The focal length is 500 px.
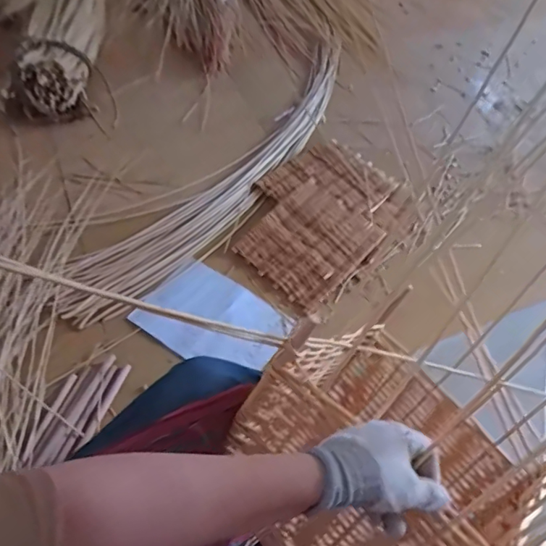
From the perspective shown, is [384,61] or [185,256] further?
[384,61]

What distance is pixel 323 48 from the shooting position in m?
1.752

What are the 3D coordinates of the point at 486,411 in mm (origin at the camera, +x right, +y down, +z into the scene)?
(291, 189, 688)

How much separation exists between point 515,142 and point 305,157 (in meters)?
0.648

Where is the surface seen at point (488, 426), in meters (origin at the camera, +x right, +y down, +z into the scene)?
(0.293, 0.209, 0.686)

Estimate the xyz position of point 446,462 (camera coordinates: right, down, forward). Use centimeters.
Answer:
(25.0, 27.3, 72.7)

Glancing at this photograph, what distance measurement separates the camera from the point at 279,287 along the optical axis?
3.951 ft

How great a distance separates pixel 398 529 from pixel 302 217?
0.894 meters

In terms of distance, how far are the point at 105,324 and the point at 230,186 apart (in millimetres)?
489

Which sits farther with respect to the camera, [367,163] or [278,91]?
[278,91]

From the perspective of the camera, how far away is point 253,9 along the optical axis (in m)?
1.867

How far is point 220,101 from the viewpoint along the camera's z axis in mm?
1607

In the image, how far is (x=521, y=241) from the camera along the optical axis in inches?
54.15

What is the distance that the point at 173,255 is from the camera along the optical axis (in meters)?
1.215

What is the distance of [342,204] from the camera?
130.8 centimetres

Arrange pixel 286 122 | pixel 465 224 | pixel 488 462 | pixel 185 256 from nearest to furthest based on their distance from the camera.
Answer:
1. pixel 488 462
2. pixel 185 256
3. pixel 465 224
4. pixel 286 122

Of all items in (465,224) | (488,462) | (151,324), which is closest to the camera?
(488,462)

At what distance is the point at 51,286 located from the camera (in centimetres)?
109.8

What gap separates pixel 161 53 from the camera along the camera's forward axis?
1.698m

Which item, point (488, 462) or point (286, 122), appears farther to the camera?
point (286, 122)

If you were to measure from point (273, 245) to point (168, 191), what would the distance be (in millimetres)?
330

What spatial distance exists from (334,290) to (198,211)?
15.77 inches

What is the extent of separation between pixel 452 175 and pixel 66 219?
41.40 inches
